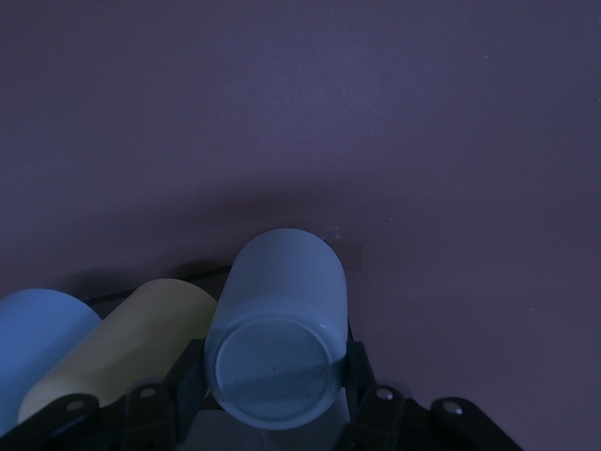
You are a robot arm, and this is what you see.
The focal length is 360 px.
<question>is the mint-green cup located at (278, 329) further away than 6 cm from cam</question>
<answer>Yes.</answer>
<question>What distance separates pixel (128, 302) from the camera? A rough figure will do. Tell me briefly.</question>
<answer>Judging by eye, pixel (128, 302) is 20 cm from the camera.</answer>
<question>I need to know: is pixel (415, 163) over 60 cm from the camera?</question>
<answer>No.</answer>
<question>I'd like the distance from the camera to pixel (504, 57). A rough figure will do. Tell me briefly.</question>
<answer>The photo places pixel (504, 57) at a depth of 27 cm.</answer>
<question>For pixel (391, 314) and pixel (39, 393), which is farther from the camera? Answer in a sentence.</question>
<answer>Comparing pixel (391, 314) with pixel (39, 393), the object at greater depth is pixel (391, 314).</answer>
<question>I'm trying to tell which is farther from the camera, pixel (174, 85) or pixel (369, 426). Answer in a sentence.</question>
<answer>Between pixel (174, 85) and pixel (369, 426), the greater distance from the camera belongs to pixel (174, 85).</answer>
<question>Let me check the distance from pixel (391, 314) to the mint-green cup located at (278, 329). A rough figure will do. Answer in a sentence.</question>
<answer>From pixel (391, 314) to the mint-green cup located at (278, 329) it is 20 cm.</answer>
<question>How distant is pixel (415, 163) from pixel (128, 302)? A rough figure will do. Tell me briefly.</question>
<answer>Pixel (128, 302) and pixel (415, 163) are 22 cm apart.</answer>
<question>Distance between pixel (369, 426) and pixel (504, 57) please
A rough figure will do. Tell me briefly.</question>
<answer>The straight-line distance between pixel (369, 426) and pixel (504, 57) is 28 cm.</answer>
